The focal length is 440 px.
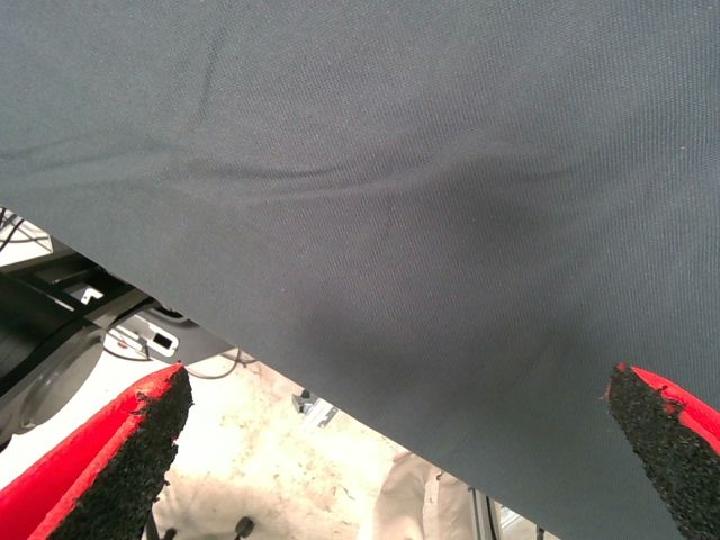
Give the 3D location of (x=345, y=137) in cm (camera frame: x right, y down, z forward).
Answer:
(-0.6, -4.8, 14.8)

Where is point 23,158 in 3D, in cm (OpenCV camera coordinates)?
(-13.1, -4.6, 16.4)

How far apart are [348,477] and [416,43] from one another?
158.8cm

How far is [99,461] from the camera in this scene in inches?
2.64

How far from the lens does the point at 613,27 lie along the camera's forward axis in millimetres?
125

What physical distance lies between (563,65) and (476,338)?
0.101 m

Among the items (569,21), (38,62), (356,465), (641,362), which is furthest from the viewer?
(356,465)

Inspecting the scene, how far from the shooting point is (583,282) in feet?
0.524

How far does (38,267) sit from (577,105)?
0.608 meters

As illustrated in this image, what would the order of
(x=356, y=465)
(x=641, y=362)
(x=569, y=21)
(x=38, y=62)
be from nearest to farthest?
(x=569, y=21) < (x=38, y=62) < (x=641, y=362) < (x=356, y=465)

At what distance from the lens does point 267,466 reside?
1551 mm

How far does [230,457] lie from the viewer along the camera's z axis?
1.560 m

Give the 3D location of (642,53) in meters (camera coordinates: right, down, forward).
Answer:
(0.083, -0.067, 0.127)

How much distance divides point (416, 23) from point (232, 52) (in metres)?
0.060

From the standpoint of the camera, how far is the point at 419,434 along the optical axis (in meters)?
0.201

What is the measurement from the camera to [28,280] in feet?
1.660

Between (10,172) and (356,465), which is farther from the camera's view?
(356,465)

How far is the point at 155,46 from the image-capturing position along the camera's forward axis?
0.142 metres

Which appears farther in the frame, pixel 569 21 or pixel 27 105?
pixel 27 105

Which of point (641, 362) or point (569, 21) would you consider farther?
point (641, 362)

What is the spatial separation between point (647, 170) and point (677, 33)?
3.9 cm

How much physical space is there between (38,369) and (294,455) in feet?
4.053

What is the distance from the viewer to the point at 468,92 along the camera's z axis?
137 millimetres
